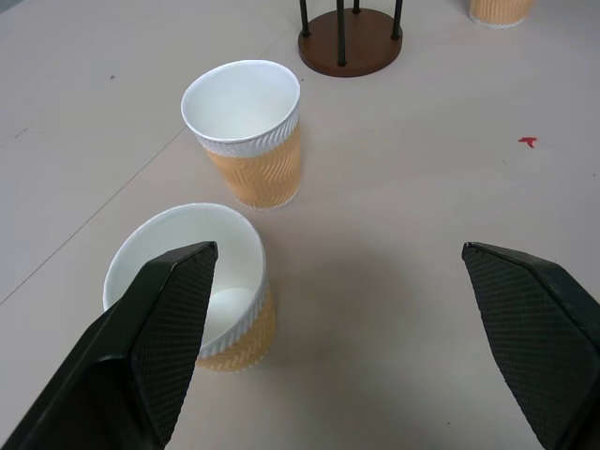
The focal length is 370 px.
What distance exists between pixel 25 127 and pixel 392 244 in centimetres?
39.8

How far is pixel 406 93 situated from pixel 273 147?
6.76 inches

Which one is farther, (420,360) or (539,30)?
(539,30)

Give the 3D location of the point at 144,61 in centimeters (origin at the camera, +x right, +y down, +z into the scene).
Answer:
(-17.6, -18.8, 41.6)

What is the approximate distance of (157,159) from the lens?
13.13 inches

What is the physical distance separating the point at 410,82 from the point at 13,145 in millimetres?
401

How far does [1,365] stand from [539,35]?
52.4cm

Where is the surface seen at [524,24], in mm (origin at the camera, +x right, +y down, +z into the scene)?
(218, -197, 355)

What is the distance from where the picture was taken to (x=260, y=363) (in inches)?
8.98

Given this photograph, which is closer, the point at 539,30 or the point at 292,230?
the point at 292,230

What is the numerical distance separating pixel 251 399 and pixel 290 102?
185 millimetres

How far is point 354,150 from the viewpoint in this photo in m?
0.305

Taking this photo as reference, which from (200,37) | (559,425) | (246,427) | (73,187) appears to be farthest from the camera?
(200,37)

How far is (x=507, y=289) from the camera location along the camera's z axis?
8.4 cm

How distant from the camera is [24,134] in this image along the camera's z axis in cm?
38.2

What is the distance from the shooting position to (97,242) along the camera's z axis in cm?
29.7

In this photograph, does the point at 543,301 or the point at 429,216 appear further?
the point at 429,216

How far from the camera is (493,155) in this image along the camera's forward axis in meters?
0.280

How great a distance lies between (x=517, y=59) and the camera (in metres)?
0.332

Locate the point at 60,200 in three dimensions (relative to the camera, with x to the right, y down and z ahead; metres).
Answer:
(-0.214, -0.023, 0.327)

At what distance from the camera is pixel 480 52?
0.344 meters

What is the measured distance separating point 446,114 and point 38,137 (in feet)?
1.307

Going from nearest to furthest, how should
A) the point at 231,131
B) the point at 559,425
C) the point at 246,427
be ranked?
1. the point at 559,425
2. the point at 246,427
3. the point at 231,131
